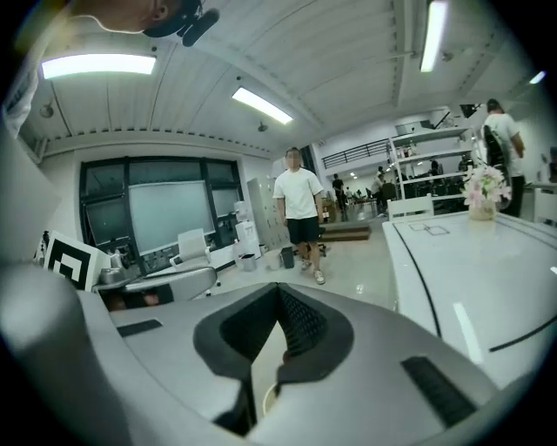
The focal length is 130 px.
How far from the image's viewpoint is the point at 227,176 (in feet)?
10.98

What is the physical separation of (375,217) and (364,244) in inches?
45.06

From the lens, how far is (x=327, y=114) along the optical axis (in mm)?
2450

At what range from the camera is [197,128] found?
2022 mm

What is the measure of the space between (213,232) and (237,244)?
2.278 feet

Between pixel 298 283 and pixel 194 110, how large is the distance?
310.3 cm

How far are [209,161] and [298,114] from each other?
2381 millimetres

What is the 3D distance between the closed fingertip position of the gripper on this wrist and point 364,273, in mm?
1726

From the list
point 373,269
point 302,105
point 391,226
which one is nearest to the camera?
point 391,226

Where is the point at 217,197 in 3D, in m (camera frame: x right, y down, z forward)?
(-1.529, -0.554, 2.991)

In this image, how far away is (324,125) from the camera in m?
2.88

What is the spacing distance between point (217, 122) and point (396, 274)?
3.12m

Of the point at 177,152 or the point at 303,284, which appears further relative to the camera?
the point at 177,152

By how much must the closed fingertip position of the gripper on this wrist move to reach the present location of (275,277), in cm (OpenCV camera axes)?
(-6.0, 80.0, 175.0)

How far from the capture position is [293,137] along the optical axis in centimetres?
340.9

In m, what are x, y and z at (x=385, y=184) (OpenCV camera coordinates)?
(2.994, -1.021, 3.084)

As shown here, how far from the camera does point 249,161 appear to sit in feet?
11.43

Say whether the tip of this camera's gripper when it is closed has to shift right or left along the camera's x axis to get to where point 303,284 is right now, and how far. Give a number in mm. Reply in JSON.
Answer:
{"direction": "right", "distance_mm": 296}

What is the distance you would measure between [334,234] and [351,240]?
462 mm

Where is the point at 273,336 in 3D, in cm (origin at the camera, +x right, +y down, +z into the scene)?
(-4.9, 92.0, 83.4)

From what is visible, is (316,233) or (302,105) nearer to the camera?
(316,233)

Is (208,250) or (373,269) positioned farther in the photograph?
(208,250)

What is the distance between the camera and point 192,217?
2510 mm

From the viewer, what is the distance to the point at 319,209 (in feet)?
5.00

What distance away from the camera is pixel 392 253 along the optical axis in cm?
28.9

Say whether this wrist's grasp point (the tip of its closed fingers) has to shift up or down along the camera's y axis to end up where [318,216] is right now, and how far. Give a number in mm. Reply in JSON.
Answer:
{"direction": "up", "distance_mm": 96}

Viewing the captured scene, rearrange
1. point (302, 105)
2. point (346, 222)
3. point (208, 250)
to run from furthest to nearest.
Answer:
point (346, 222) > point (302, 105) > point (208, 250)
